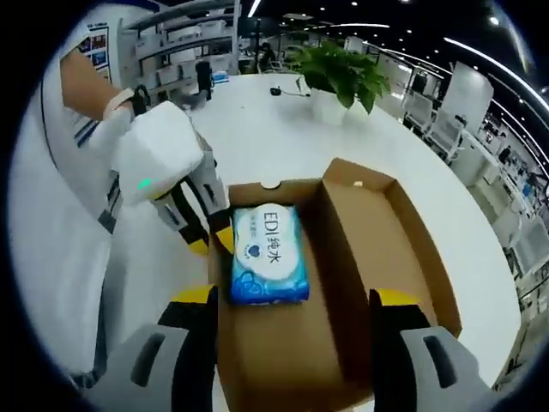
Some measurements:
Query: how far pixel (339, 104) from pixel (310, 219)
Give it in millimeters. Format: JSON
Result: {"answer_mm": 469}
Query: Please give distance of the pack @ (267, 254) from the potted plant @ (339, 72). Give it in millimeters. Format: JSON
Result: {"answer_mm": 557}
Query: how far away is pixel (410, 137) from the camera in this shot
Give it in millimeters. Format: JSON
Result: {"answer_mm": 675}
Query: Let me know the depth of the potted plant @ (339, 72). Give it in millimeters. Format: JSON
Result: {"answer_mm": 427}
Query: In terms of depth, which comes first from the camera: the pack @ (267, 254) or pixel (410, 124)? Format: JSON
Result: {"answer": "pack @ (267, 254)"}
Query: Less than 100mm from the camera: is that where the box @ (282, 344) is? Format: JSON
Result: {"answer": false}
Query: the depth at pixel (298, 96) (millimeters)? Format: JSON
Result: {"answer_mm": 818}
